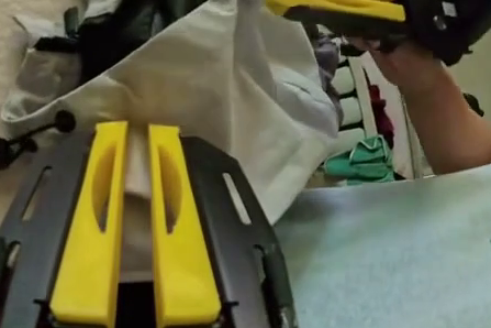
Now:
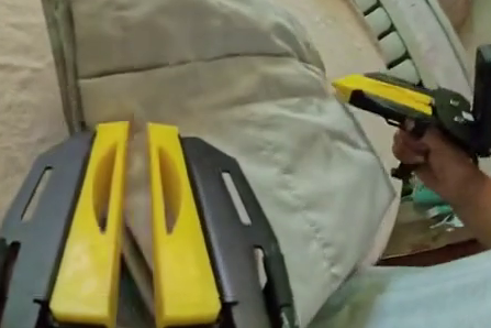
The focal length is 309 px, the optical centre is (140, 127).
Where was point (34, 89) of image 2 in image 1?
out of view
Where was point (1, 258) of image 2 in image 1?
on the gripper
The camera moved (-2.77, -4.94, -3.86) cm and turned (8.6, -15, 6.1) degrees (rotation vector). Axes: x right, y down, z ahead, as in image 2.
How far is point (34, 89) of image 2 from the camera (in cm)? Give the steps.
Same point in image 1: out of view, so can't triangulate
Depth ≈ 24.2 cm
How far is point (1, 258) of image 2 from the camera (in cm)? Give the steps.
Same point in image 1: it moves with the camera, so can't triangulate
Depth ≈ 7.1 cm
